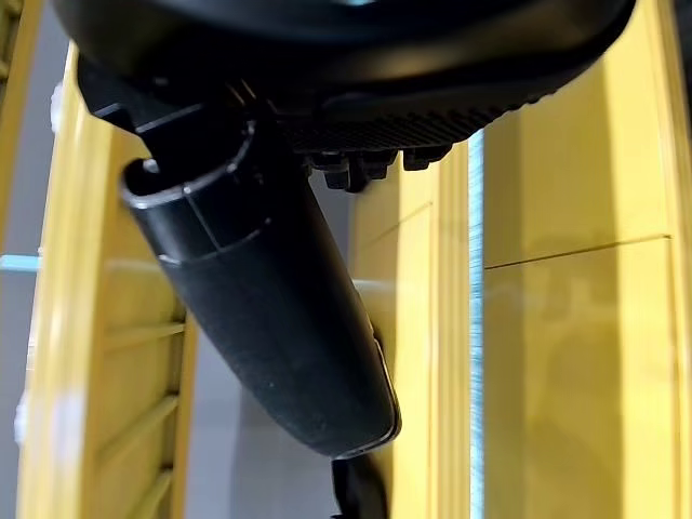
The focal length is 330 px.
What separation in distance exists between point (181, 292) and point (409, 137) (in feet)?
0.206

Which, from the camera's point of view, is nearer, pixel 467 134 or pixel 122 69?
pixel 122 69

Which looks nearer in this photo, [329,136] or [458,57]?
[458,57]

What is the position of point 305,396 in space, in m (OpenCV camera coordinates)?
(-0.010, 0.033, 0.082)

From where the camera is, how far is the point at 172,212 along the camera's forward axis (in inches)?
2.38

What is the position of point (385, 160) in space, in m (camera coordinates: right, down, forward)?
(0.013, -0.034, 0.107)

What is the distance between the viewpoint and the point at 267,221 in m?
0.064

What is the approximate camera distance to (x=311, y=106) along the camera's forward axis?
61mm

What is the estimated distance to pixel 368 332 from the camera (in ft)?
0.300

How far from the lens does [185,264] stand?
0.219 ft

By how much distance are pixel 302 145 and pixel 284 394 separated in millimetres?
60

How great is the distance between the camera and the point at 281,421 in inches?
3.40

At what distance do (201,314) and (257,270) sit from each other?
0.020 m

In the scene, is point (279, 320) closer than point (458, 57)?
No

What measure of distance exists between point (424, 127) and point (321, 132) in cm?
2.2

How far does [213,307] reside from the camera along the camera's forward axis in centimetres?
7.2

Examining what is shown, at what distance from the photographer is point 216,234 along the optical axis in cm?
6.2

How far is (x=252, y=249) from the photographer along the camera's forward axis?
6.5cm

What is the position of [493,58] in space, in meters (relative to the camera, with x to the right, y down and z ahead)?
(0.024, -0.033, 0.052)

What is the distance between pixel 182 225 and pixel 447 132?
5.8cm
